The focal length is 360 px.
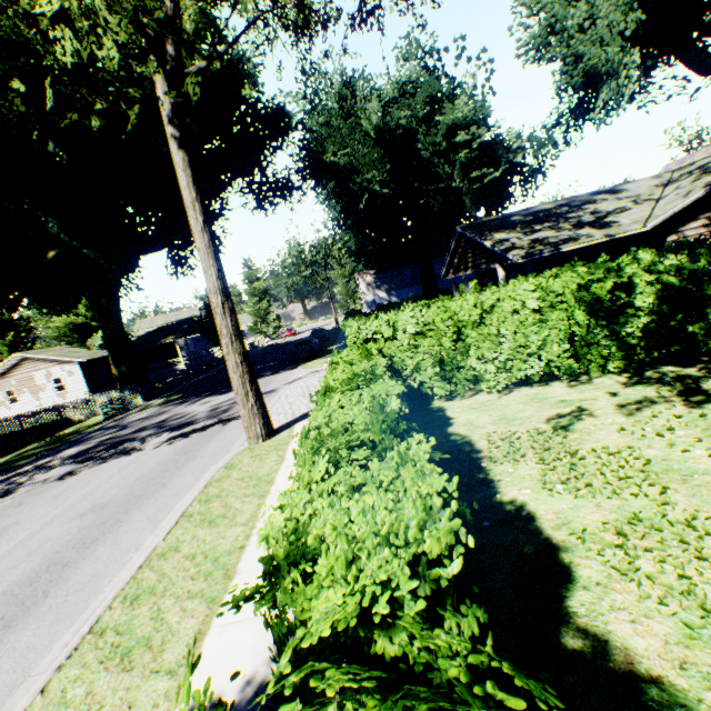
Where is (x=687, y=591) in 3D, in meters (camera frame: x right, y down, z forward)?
(3.27, 2.33, 3.51)

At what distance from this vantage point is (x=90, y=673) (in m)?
4.23

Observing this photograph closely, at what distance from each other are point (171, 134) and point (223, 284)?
4.52 m

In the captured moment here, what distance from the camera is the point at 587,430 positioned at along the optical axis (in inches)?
278

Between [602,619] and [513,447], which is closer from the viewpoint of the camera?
[602,619]

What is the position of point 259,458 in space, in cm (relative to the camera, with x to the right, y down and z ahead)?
(-262, 280, 970)

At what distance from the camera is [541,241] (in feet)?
43.0

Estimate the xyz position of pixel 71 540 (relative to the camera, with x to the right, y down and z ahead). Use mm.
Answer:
(-6334, 4128, 7934)

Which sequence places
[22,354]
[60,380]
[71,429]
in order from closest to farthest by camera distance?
[71,429]
[22,354]
[60,380]

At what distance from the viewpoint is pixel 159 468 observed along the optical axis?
11242mm

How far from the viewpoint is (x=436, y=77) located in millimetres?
34000

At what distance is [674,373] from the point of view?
8.62m

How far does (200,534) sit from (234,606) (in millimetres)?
5418

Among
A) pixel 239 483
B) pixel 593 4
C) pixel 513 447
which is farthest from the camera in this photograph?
pixel 593 4

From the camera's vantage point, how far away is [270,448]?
10258mm

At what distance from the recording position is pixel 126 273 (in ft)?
101

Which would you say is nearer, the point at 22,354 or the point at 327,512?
the point at 327,512

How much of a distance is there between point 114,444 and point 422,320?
1479cm

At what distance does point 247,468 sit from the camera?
9.23 meters

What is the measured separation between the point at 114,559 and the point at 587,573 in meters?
7.82

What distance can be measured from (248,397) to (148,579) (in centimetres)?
555

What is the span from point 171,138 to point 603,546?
13355 millimetres

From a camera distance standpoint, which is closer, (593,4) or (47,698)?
(47,698)
